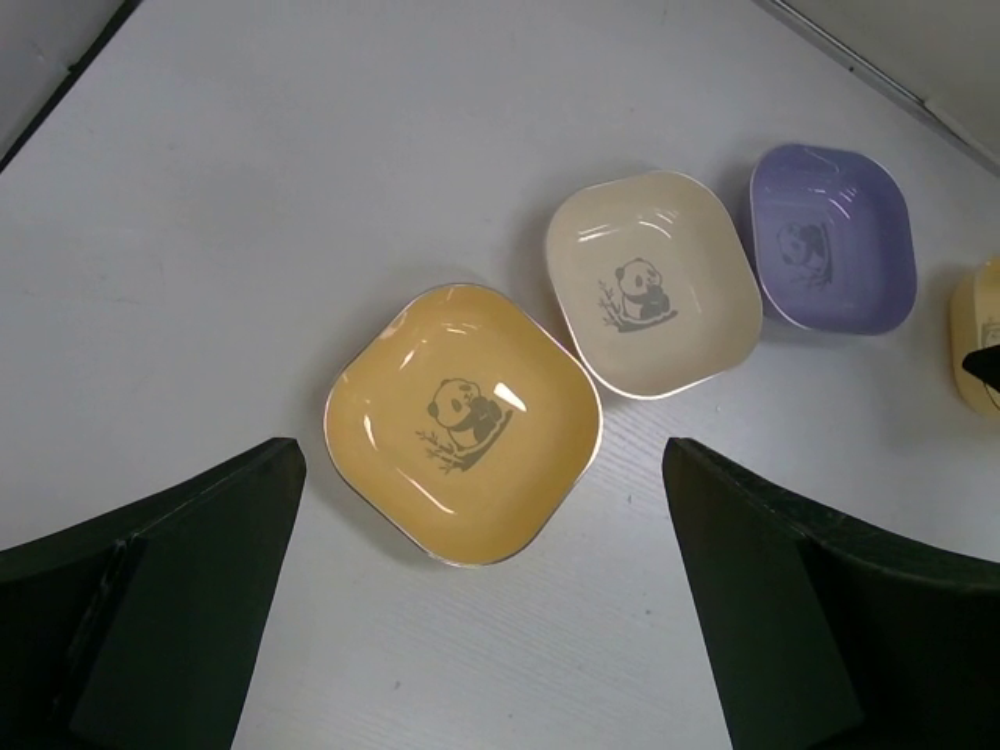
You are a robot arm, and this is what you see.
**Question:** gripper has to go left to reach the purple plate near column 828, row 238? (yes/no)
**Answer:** No

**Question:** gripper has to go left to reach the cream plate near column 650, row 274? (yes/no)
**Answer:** No

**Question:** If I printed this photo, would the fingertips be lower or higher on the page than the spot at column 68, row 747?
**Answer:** Higher

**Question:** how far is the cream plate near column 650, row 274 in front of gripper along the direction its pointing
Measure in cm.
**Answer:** 24.3

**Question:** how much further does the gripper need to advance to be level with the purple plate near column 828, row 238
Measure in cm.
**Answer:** 30.3

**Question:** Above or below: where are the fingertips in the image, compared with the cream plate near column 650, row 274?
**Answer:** Below

